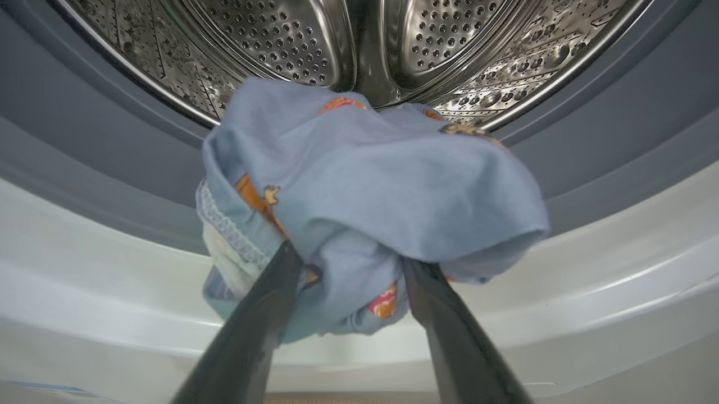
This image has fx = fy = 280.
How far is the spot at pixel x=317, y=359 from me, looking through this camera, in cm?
16.7 cm
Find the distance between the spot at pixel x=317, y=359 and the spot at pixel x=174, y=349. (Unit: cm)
7.8 cm
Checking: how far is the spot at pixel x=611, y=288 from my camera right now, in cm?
13.4 cm
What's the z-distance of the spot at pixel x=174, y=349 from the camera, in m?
0.141 m
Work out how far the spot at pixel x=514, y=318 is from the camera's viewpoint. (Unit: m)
0.154 m
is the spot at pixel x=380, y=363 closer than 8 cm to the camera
no
